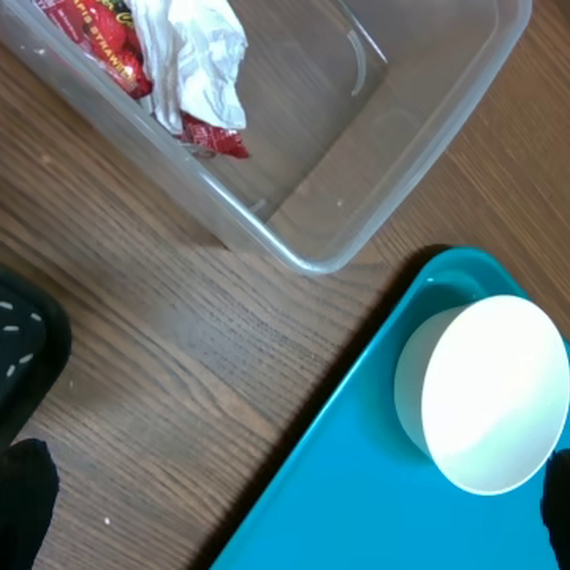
What horizontal-and-vertical displacement aligns the gripper with the teal tray seen at (360, 507)? Roughly 3.8 cm to the right and 19.6 cm down.
Do I correct left or right to get aligned with the white cup seen at (483, 366)? I'd say right.
Would the hand remain short of the teal tray seen at (360, 507) following a 27 cm forward move along its axis? No.
